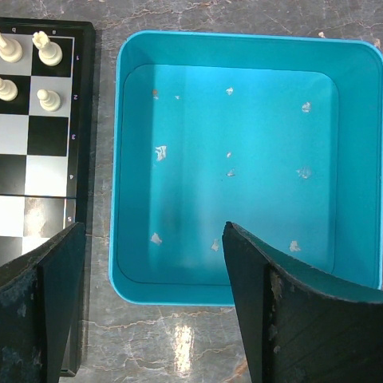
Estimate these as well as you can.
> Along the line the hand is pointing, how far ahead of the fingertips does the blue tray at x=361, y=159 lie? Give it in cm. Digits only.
8.0
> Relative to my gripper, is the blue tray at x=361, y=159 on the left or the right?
right
